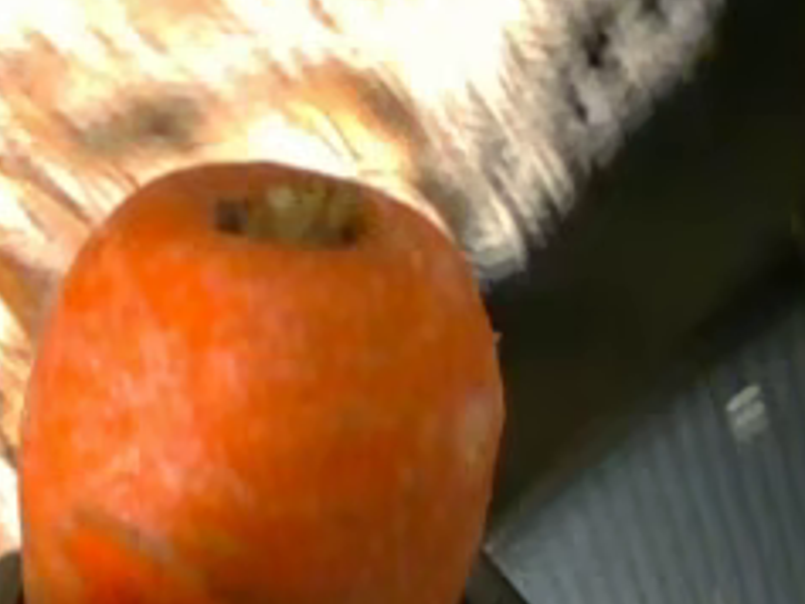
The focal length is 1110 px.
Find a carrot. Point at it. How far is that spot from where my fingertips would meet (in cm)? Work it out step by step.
Where the fingertips would meet: pixel (239, 602), depth ≈ 9.5 cm
Carrot: pixel (266, 395), depth ≈ 6.9 cm
Forward = object depth - fingertip depth = 6.9 - 9.5 = -2.6 cm
Right of the fingertips ≈ 0.2 cm
Down from the fingertips ≈ -2.2 cm
Total distance = √(forward² + right² + down²) = √((-2.6)² + 0.2² + (-2.2)²) = 3.4 cm
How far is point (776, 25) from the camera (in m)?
0.177
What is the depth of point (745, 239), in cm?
18.7
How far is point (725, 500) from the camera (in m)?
0.199
